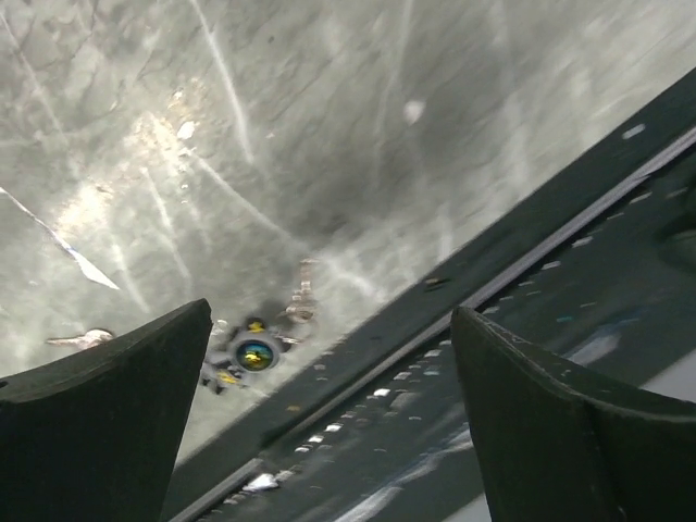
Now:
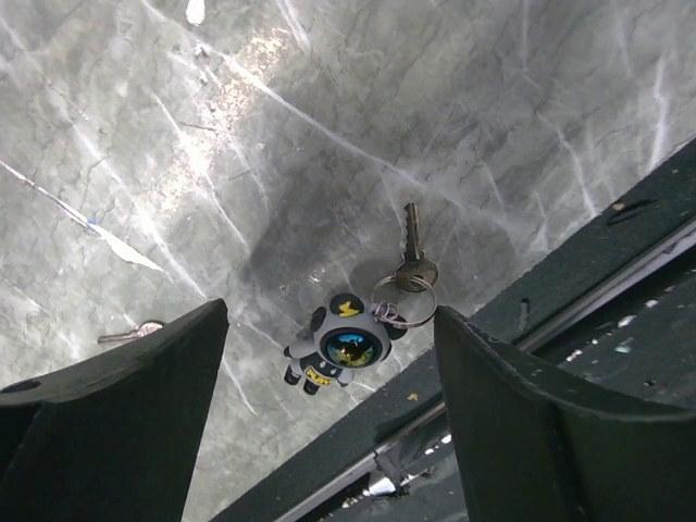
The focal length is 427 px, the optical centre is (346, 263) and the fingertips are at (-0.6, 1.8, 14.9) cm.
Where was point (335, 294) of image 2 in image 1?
[246, 318]
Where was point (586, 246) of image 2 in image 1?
[414, 302]
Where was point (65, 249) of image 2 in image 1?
[42, 266]
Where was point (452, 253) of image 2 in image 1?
[328, 298]
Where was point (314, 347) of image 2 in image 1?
[226, 355]
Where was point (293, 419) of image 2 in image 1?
[198, 419]
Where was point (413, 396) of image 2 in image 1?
[291, 408]
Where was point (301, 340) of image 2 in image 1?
[216, 351]
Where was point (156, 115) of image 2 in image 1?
[143, 185]
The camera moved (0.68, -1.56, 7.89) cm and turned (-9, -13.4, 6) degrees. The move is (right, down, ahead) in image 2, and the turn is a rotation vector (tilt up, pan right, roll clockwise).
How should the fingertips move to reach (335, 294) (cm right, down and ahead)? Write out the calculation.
Match in image 1: (246, 318)
Lens distortion: small
With the camera's turn undone = (246, 318) rotated by (9, 13.4, -6) degrees = (351, 255)
Shift in y = 255 - 294 = -39 px
Pixels from centre = 255 - 263 = -8 px
Depth = (focal length * move down - pixels from centre * move ahead) / shift = (427 * (-1.56) - (-8) * 7.89) / (-39) = (-666.12 - (-63.12)) / (-39) = -603 / (-39) = 15.5 cm
Right of the camera = (x - centre x) * depth / focal length = (335 - 346) * 15.5 / 427 = -0.4 cm
Down from the camera = (y - centre y) * depth / focal length = (294 - 263) * 15.5 / 427 = 1.1 cm
Offset = (right, down, depth) - fingertips = (-0.4, 1.1, 15.5) - (-0.6, 1.8, 14.9) = (0.2, -0.7, 0.6) cm
Between the fingers? maybe
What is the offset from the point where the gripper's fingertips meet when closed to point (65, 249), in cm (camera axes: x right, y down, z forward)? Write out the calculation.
Match in image 1: (42, 266)
Lens distortion: small
With the camera's turn undone = (42, 266) rotated by (9, 13.4, -6) degrees = (170, 225)
Shift in x = 170 - 65 = 105 px
Pixels from centre = 170 - 346 = -176 px
Depth = (focal length * move right - pixels from centre * move ahead) / shift = (427 * 0.68 - (-176) * 7.89) / 105 = (290.36 - (-1388.64)) / 105 = 1679 / 105 = 16.0 cm
Right of the camera: about -10.7 cm
Down from the camera: about -0.5 cm
Offset = (right, down, depth) - fingertips = (-10.7, -0.5, 16.0) - (-0.6, 1.8, 14.9) = (-10.1, -2.3, 1.1) cm
Between the fingers? no
